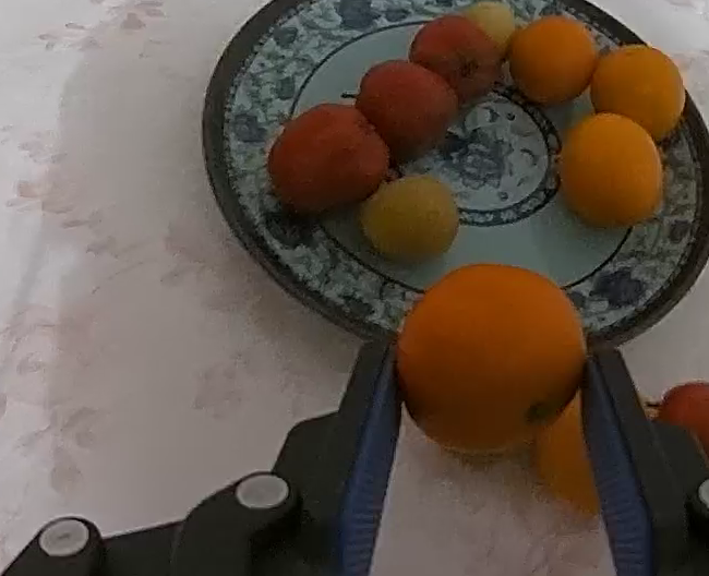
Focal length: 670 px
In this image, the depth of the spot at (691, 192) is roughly 20.6 cm.
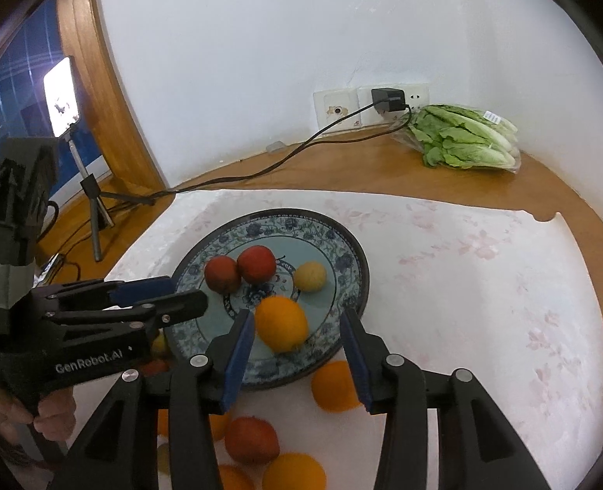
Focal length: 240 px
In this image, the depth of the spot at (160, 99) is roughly 31.9 cm.
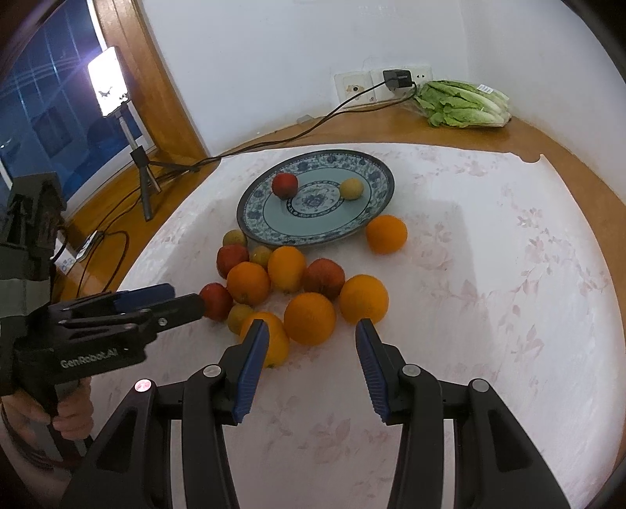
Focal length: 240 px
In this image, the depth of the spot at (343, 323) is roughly 16.9 cm.
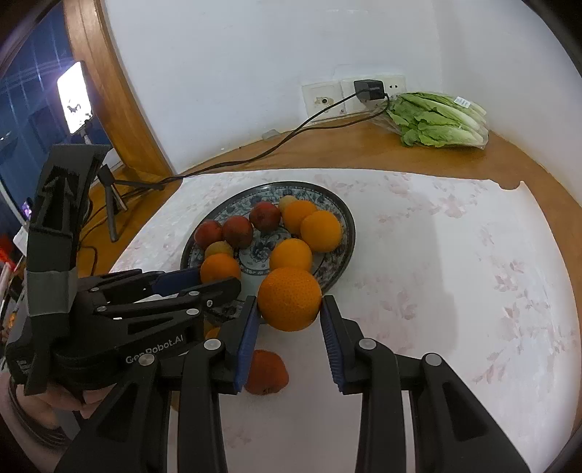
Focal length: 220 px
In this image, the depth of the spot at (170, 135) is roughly 39.2 cm.
